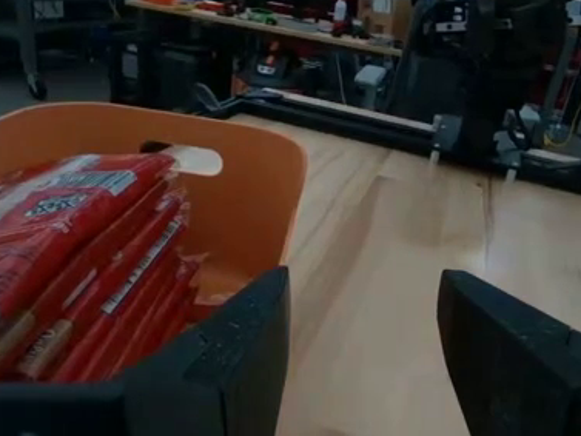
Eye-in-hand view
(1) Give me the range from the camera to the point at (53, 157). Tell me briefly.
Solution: The estimated depth of the point at (53, 157) from the camera is 34.0 centimetres.
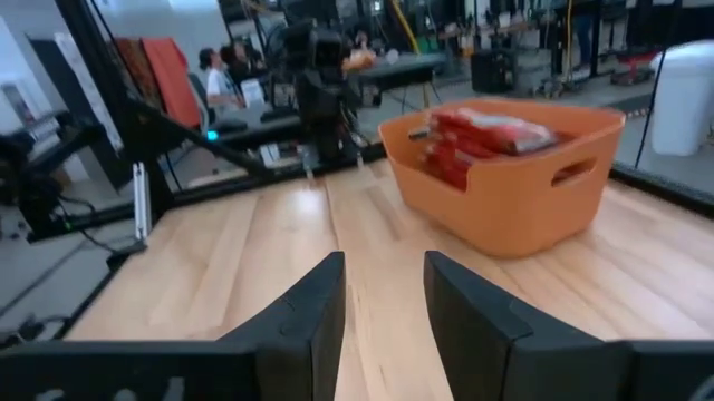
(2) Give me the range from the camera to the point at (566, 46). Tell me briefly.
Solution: The estimated depth of the point at (566, 46) from the camera is 368.9 centimetres.
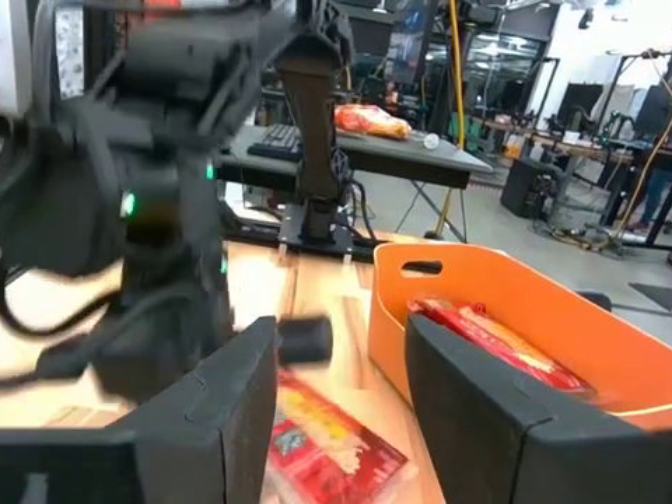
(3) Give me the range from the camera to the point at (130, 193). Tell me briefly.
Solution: The estimated depth of the point at (130, 193) from the camera is 19.8 centimetres.
